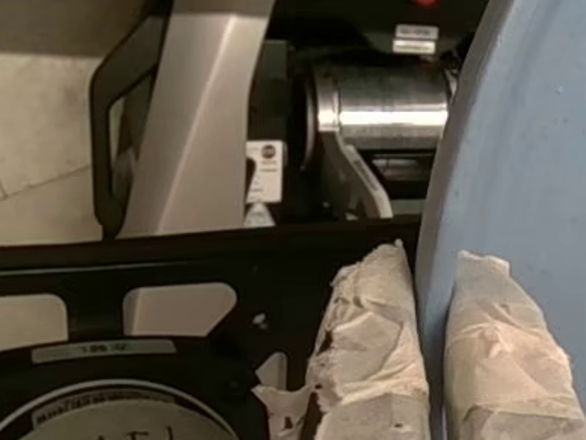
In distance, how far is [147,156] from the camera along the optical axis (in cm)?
89.5

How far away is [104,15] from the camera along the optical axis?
106.5 centimetres

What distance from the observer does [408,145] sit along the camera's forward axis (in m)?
0.956

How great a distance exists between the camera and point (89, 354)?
27.4 cm

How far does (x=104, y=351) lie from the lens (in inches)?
10.84

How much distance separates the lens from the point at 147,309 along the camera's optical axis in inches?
11.54

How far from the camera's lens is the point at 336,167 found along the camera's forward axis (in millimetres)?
933

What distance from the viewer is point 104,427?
0.247 meters

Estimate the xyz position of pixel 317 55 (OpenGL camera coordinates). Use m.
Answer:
(0.026, 0.150, -0.939)

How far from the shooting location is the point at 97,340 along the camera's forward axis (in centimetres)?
28.3

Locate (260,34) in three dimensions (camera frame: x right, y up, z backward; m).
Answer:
(-0.025, 0.155, -0.861)
